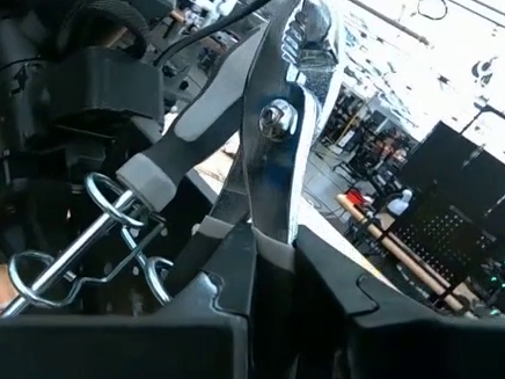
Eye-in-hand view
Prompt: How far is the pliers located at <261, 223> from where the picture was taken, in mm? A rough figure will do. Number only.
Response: 91

